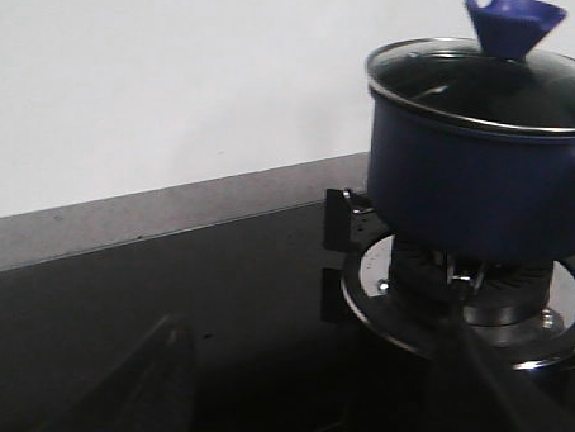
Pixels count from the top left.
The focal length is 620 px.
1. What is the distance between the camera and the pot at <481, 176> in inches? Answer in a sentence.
Along the camera's viewing axis, the pot at <481, 176> is 13.3 inches out.
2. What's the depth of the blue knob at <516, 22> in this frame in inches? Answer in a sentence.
Seen from the camera, the blue knob at <516, 22> lies at a depth of 13.8 inches.
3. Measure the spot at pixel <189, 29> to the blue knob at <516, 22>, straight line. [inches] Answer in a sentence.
The blue knob at <516, 22> lies at a distance from the spot at pixel <189, 29> of about 11.9 inches.
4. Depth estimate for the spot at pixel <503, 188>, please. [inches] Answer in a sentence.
Looking through the camera, the spot at pixel <503, 188> is about 13.3 inches away.
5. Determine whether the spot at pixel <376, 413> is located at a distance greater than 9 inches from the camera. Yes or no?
yes
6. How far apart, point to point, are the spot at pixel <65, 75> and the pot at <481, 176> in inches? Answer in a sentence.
Going straight from the spot at pixel <65, 75> to the pot at <481, 176> covers 14.5 inches.
